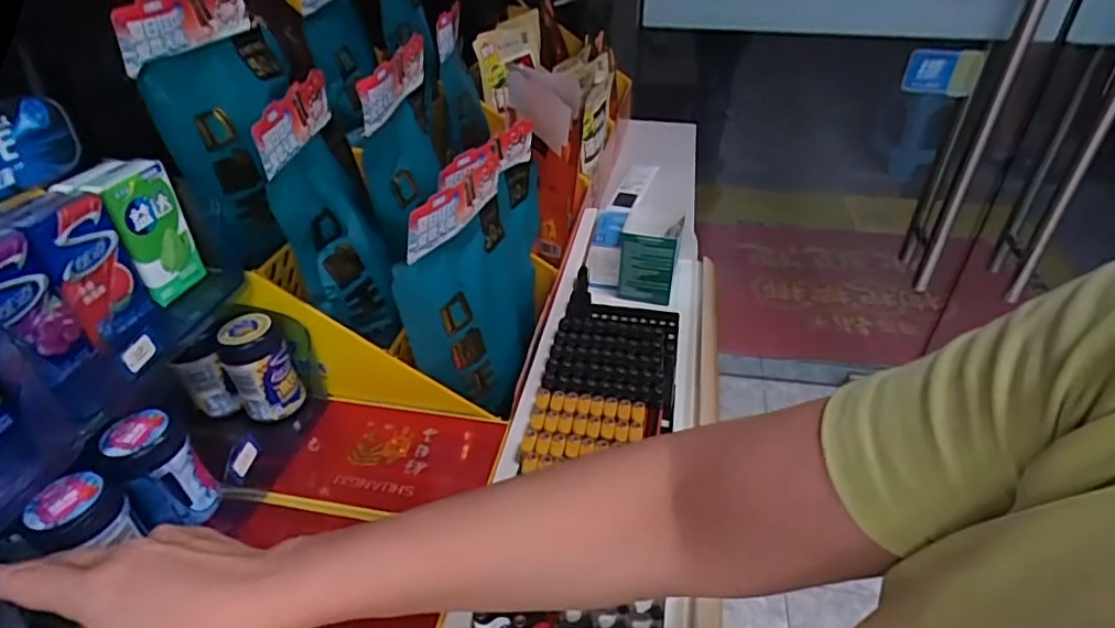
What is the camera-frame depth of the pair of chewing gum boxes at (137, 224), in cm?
46.3
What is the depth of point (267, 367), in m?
0.493
